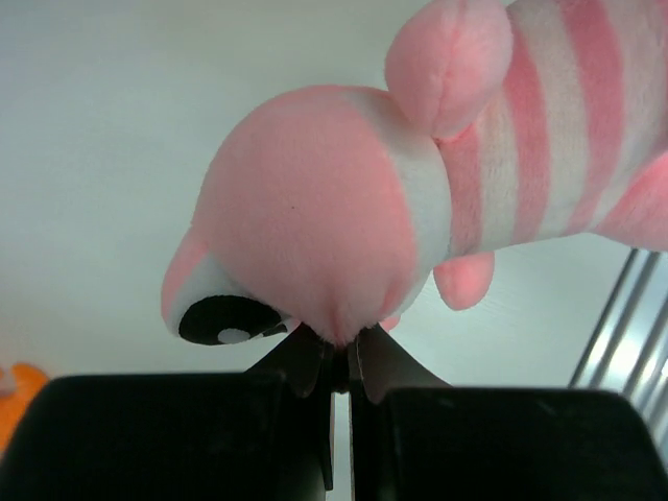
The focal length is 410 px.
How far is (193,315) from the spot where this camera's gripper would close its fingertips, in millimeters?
54

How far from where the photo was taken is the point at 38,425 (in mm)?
32

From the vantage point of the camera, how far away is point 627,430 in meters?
0.031

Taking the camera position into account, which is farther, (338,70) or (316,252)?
(338,70)

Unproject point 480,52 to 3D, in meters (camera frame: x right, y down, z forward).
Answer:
(0.030, -0.042, 0.086)

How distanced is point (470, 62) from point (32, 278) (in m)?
0.431

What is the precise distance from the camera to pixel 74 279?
37.4 cm

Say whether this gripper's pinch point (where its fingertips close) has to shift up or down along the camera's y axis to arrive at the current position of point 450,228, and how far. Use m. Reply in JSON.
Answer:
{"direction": "up", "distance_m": 0.026}

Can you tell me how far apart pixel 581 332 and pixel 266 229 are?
37.0 cm

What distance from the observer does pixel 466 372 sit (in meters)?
0.371

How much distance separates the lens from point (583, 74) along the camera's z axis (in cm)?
10.5

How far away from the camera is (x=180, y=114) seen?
14.37 inches

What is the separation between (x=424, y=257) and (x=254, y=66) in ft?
1.069

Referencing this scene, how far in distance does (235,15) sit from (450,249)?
13.23 inches

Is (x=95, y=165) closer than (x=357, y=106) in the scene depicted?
No

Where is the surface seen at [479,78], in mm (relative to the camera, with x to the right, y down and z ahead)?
(31, -38, 88)

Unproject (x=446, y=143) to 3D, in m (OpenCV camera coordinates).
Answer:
(0.028, -0.028, 0.107)

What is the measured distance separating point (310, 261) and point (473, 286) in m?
0.100

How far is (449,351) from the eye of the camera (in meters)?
0.370

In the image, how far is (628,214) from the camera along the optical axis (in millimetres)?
136

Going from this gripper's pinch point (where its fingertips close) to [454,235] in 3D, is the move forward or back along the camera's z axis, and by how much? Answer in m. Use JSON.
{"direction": "back", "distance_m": 0.025}

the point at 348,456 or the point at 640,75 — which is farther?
the point at 348,456

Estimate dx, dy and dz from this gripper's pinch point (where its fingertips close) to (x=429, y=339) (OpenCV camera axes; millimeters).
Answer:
(81, 61, 221)

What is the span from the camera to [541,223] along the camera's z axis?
12.8 cm

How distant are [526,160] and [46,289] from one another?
42.3 centimetres
